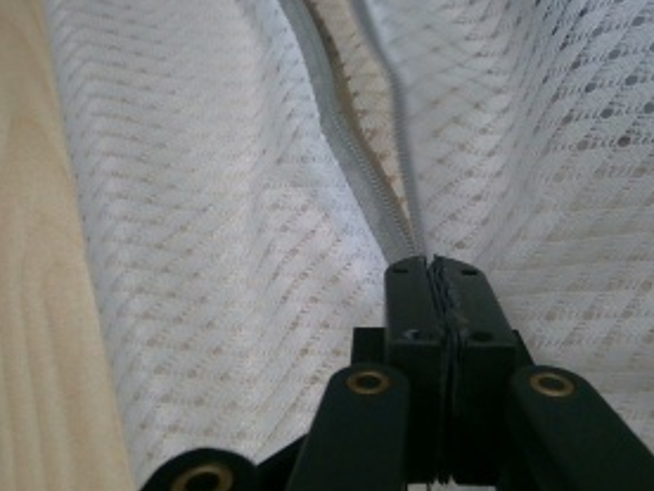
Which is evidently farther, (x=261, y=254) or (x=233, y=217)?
(x=233, y=217)

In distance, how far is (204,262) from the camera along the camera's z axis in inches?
5.34

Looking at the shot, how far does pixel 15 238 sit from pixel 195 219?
0.165ft

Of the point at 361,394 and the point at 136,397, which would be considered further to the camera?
the point at 136,397

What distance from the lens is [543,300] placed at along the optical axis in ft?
0.321

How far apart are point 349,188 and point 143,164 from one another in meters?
0.067

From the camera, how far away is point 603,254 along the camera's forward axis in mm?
99

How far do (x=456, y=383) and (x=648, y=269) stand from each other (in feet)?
0.174

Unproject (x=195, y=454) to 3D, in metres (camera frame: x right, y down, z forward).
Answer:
(-0.015, 0.024, 0.061)

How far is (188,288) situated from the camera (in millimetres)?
134

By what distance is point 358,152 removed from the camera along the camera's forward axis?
0.118 m

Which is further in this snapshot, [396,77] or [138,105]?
[138,105]

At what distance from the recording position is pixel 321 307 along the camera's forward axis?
102 millimetres

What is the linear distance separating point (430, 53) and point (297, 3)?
4.3cm

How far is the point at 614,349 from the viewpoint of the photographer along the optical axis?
91 mm

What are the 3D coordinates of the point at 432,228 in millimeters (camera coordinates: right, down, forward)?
(23, -4, 110)

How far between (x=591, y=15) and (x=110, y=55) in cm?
13.7

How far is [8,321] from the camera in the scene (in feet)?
0.456

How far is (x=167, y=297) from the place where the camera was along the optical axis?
0.134 m

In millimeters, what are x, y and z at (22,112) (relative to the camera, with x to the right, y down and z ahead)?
(-90, -39, 164)

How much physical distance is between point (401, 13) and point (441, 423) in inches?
4.75

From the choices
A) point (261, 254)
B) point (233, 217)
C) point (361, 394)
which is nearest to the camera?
point (361, 394)

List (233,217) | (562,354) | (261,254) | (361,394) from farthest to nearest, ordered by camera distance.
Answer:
(233,217), (261,254), (562,354), (361,394)
